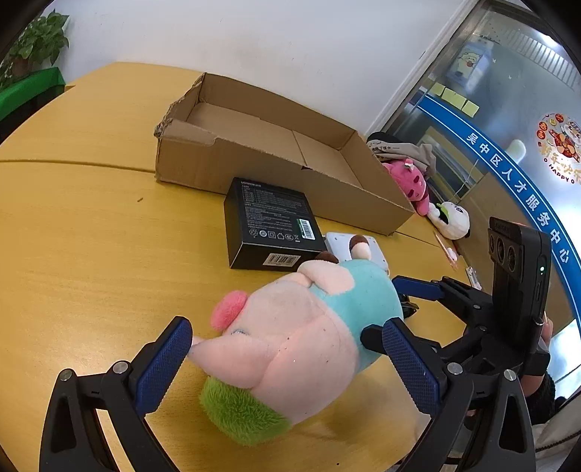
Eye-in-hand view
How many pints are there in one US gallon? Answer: 8 pints
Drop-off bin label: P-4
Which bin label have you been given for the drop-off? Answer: The drop-off bin label is P-4.
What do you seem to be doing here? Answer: I seem to be handling a soft plush toy on a table.
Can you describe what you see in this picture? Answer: A multicoloured plush toy lies on a yellowish wooden table near a black box and an open cardboard box, with black grippers in view and a blue sign with white Chinese characters on the right.
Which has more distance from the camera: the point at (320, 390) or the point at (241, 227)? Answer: the point at (241, 227)
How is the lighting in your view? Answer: Bright and even indoors
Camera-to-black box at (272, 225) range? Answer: about 24 cm
